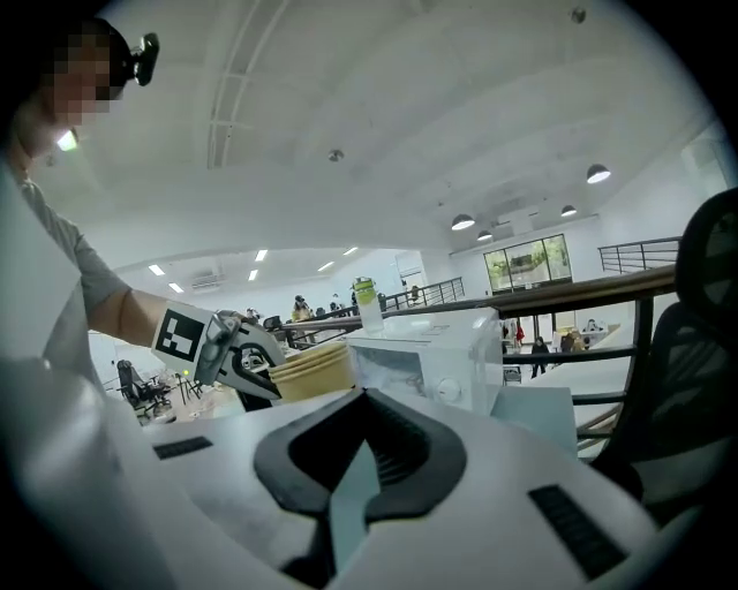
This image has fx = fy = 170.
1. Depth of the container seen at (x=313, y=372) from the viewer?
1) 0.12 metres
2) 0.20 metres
2) 0.20 metres
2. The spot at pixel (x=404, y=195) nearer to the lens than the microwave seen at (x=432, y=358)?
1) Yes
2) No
2) No
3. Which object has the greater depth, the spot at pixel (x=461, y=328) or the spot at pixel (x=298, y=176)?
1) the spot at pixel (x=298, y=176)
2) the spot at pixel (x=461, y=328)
1) the spot at pixel (x=298, y=176)
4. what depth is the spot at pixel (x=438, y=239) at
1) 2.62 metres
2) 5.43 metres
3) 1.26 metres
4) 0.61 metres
2) 5.43 metres
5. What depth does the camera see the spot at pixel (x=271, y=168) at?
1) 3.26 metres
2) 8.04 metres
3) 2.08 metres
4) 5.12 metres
3) 2.08 metres
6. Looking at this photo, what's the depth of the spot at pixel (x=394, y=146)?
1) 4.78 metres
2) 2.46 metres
2) 2.46 metres
